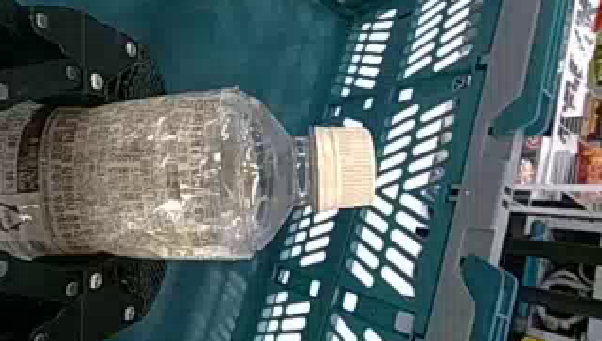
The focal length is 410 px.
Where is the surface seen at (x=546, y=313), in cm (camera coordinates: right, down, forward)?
(110.4, 64.4, 179.0)

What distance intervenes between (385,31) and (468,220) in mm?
228

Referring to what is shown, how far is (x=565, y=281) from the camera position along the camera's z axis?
1670 mm

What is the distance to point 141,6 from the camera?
0.354 metres

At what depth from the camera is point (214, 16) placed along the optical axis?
1.280 ft

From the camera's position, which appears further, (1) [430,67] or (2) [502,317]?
(1) [430,67]

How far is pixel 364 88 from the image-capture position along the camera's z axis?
1.290 feet

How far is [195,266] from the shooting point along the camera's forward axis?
14.68 inches

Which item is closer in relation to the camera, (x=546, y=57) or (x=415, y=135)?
(x=546, y=57)

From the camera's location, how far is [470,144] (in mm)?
262

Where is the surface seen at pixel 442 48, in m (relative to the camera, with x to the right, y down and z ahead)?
(0.111, -0.096, 0.321)

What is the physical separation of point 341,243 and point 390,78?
0.152m

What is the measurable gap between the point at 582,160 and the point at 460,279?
1.020m

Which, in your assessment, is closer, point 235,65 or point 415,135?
point 415,135

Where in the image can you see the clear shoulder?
[260,177]

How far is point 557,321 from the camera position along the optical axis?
1748 millimetres

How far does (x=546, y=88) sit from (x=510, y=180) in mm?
60

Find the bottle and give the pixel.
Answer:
(135, 177)

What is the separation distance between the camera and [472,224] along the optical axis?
0.237 meters
